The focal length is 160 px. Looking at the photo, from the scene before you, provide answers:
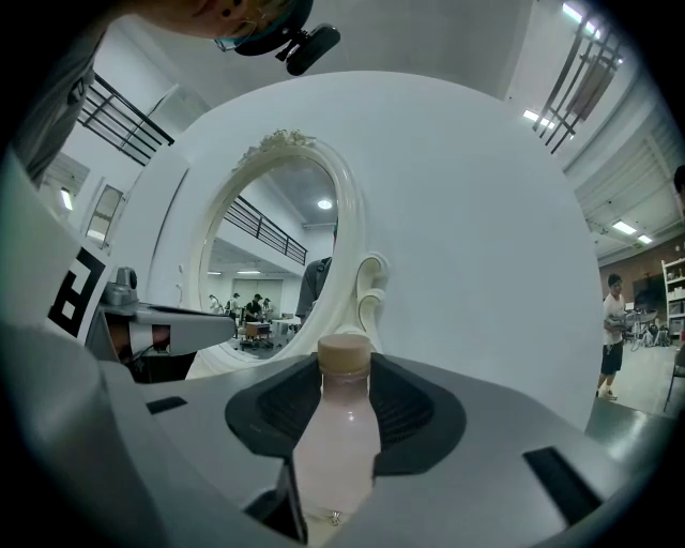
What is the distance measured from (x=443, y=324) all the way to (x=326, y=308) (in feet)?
0.656

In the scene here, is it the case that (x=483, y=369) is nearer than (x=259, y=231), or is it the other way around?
(x=483, y=369)

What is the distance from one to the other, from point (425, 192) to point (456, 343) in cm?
29.9

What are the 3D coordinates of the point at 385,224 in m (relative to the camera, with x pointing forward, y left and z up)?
(0.301, -0.078, 0.096)

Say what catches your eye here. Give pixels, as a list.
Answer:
- bottle (337, 428)

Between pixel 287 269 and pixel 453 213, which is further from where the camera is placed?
pixel 287 269

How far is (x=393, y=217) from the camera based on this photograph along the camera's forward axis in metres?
0.301

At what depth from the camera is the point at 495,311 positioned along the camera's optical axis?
0.748 feet

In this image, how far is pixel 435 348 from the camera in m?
0.241

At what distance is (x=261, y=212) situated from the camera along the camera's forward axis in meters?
3.718

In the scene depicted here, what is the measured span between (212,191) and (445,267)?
0.758 meters

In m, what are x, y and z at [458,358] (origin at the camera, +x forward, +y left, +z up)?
(0.228, -0.195, -0.146)

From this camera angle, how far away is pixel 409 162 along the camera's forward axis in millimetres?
321

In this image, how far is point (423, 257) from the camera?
0.275 m

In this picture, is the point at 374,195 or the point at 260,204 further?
the point at 260,204

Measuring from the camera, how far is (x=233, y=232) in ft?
10.913

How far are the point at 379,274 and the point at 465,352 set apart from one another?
207 millimetres

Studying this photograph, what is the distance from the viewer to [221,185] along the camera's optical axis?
0.411m
